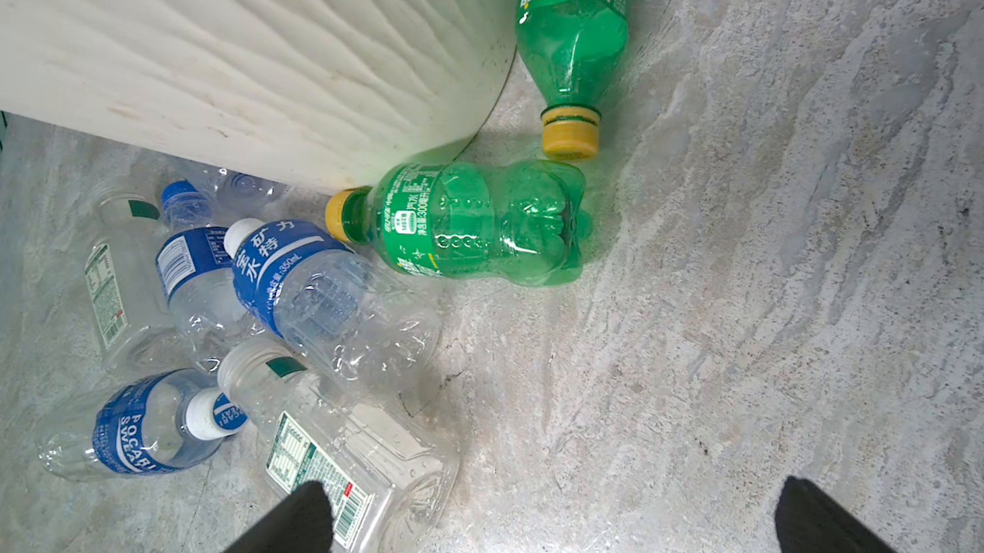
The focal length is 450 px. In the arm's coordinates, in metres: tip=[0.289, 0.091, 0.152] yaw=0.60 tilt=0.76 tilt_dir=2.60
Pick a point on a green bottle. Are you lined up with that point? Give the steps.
Green bottle: at (571, 5)
Spot straight below the gripper: (654, 415)
Offset right in the image ≈ -0.020 m
Offset up in the image ≈ 0.183 m
Image right, in the arm's axes = (cos(yaw), sin(yaw)) = (cos(0.60), sin(0.60)) = (0.825, 0.565)
Image up, in the arm's axes = (-sin(yaw), cos(yaw)) = (-0.565, 0.825)
Move = offset right × image right + offset up × image up = -0.020 × (0.825, 0.565) + 0.183 × (-0.565, 0.825) = (-0.120, 0.140) m
Goal = tip + move = (0.289, 0.091) + (-0.120, 0.140) = (0.169, 0.231) m
Length of the move = √((-0.120)² + 0.140²) = 0.184 m
Lined up (within 0.02 m)? 0.184 ≥ 0.02, so no
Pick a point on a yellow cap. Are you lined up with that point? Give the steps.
Yellow cap: at (571, 124)
Spot straight below the gripper: (654, 415)
Offset right in the image ≈ -0.027 m
Offset up in the image ≈ 0.134 m
Image right, in the arm's axes = (cos(yaw), sin(yaw)) = (cos(0.60), sin(0.60)) = (0.825, 0.565)
Image up, in the arm's axes = (-sin(yaw), cos(yaw)) = (-0.565, 0.825)
Move = offset right × image right + offset up × image up = -0.027 × (0.825, 0.565) + 0.134 × (-0.565, 0.825) = (-0.098, 0.095) m
Goal = tip + move = (0.289, 0.091) + (-0.098, 0.095) = (0.191, 0.186) m
Length of the move = √((-0.098)² + 0.095²) = 0.136 m
Lined up (within 0.02 m)? 0.136 ≥ 0.02, so no
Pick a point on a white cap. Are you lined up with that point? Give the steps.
White cap: at (201, 423)
Spot straight below the gripper: (654, 415)
Offset right in the image ≈ -0.279 m
Offset up in the image ≈ -0.011 m
Image right, in the arm's axes = (cos(yaw), sin(yaw)) = (cos(0.60), sin(0.60)) = (0.825, 0.565)
Image up, in the arm's axes = (-sin(yaw), cos(yaw)) = (-0.565, 0.825)
Move = offset right × image right + offset up × image up = -0.279 × (0.825, 0.565) + (-0.011) × (-0.565, 0.825) = (-0.224, -0.167) m
Goal = tip + move = (0.289, 0.091) + (-0.224, -0.167) = (0.065, -0.076) m
Length of the move = √((-0.224)² + (-0.167)²) = 0.279 m
Lined up (within 0.02 m)? 0.279 ≥ 0.02, so no
